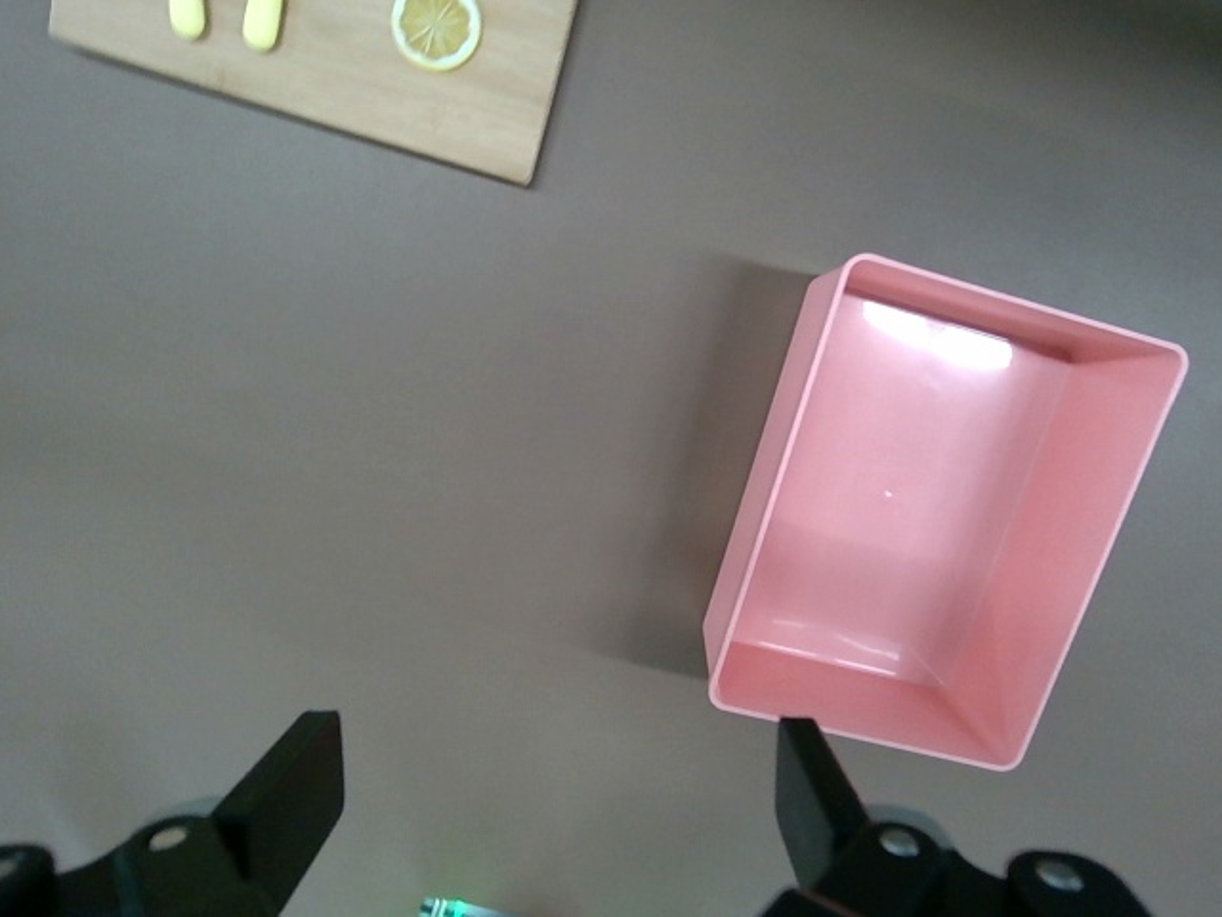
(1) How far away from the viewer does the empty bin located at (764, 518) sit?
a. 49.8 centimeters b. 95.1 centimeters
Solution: a. 49.8 centimeters
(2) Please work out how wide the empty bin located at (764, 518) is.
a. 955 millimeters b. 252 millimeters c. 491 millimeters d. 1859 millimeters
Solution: b. 252 millimeters
